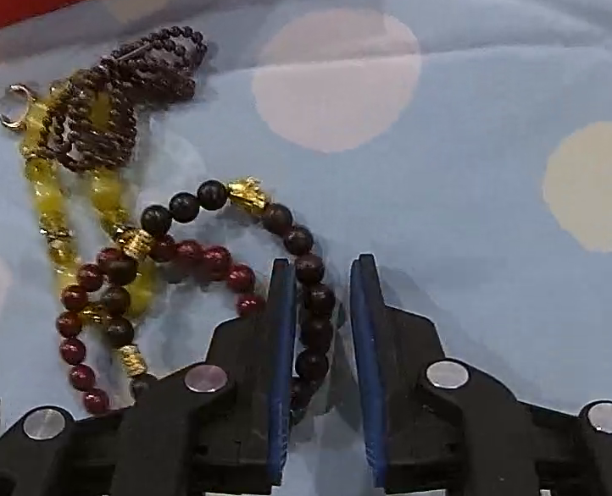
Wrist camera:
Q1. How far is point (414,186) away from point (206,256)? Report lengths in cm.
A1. 5.6 centimetres

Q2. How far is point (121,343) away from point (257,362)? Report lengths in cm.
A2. 6.4 centimetres

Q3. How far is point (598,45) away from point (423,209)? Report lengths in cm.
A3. 6.9 centimetres

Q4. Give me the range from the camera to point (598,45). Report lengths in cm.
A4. 12.2 centimetres

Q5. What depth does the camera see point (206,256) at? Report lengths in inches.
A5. 5.3 inches

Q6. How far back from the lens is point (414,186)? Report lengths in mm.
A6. 130 millimetres

